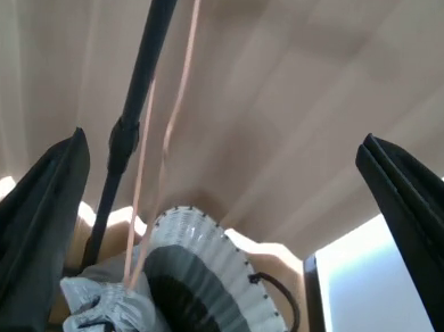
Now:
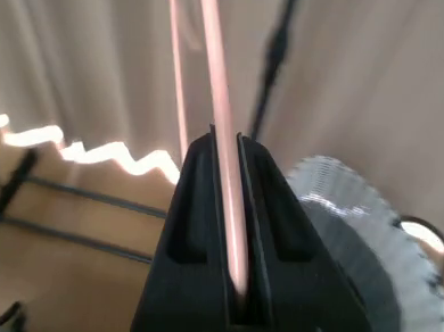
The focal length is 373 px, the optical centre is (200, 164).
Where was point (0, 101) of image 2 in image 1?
out of view
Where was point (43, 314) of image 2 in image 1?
out of view
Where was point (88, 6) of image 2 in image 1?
out of view
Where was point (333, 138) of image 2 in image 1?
[197, 170]
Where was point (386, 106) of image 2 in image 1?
[247, 144]
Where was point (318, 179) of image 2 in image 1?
[182, 226]
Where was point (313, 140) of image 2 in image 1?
[178, 171]
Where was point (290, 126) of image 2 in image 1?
[155, 159]
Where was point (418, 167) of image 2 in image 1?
[274, 198]
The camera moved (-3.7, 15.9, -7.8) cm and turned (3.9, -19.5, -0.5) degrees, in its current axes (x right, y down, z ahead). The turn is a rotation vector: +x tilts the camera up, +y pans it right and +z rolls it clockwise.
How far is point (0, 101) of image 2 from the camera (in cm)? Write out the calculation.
Same point in image 1: out of view, so can't triangulate
Depth by eye ≈ 119.5 cm
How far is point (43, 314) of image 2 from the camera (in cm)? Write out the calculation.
Same point in image 1: out of view, so can't triangulate
Depth by eye ≈ 98.4 cm
